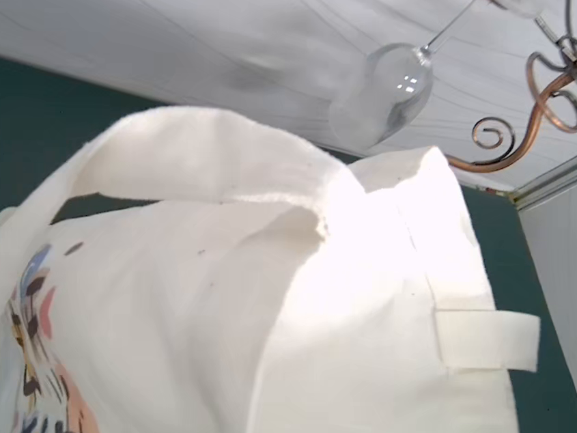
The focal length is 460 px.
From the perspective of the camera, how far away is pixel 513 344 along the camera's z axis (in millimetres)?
214

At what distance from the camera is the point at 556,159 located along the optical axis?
84.7 centimetres

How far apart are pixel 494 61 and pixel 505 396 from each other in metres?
0.509

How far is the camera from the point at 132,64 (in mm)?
517

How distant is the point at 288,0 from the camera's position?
49.2cm

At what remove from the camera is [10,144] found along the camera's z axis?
440mm

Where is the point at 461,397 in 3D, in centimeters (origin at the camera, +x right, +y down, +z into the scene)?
(7.3, 7.3, 20.4)

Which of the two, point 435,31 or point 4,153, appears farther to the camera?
point 435,31

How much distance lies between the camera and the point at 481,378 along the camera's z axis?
20.9 centimetres

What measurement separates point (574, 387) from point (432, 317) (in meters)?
0.685

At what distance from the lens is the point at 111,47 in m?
0.493

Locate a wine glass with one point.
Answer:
[380, 97]

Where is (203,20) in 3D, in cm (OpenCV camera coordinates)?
(-9.4, -19.7, 49.0)

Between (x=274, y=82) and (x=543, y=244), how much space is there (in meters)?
0.605

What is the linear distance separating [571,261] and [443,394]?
767mm

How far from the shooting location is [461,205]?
22.3 cm

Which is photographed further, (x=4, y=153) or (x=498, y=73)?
(x=498, y=73)
